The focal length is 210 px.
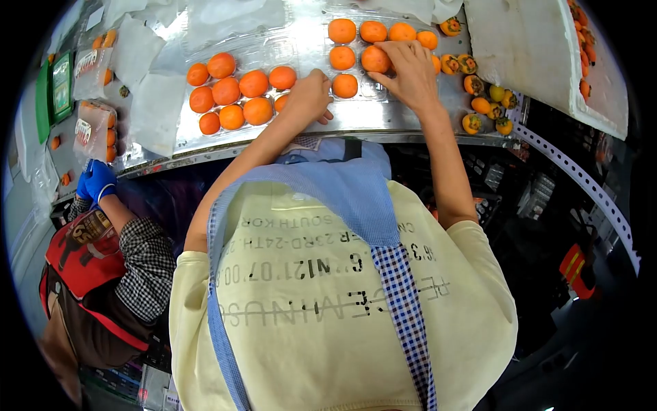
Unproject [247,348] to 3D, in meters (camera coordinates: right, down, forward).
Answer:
(-0.055, 0.103, 0.117)

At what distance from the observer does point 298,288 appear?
0.144 metres

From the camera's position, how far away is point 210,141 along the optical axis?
38.3 cm

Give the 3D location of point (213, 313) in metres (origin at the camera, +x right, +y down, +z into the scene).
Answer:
(-0.097, 0.095, 0.146)

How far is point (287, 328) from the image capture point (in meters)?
0.127

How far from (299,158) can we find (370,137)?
0.545 feet

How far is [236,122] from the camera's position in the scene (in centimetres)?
34.0

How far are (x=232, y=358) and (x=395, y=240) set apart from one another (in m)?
0.162

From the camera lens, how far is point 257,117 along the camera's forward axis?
335mm

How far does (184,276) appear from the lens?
20.1 cm

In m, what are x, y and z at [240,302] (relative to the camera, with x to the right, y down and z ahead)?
(-0.063, 0.073, 0.135)

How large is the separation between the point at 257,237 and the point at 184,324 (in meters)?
0.120

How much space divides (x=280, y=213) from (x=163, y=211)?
458mm

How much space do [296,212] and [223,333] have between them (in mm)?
127

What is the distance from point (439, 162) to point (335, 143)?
0.564 ft

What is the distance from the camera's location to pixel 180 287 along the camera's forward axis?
0.190 m

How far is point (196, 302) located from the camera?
0.509 ft

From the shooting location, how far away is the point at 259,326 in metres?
0.126
